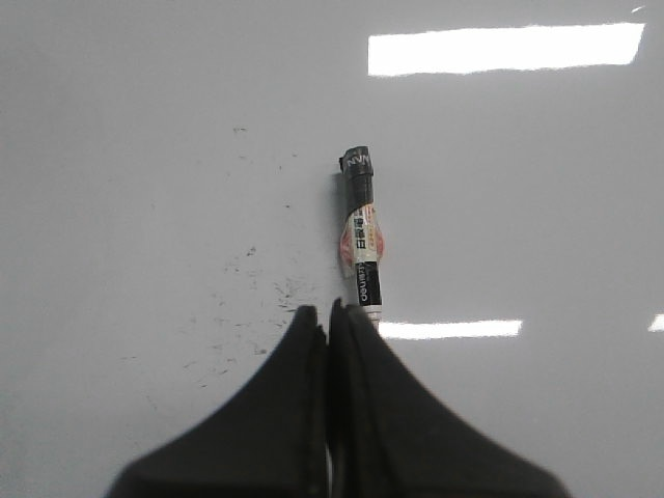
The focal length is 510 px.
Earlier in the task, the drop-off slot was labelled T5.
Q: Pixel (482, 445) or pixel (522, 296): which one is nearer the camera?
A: Pixel (482, 445) is closer to the camera.
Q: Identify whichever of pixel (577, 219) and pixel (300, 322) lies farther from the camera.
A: It would be pixel (577, 219).
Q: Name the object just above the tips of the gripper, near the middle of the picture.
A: A black-and-white marker
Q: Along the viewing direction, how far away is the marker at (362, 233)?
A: The depth is 330mm.
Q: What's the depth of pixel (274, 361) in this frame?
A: Around 94mm.
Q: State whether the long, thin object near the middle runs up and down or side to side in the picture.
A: It runs up and down in the picture.
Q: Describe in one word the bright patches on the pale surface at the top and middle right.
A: Reflections
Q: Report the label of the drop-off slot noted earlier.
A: The drop-off slot was labelled T5.
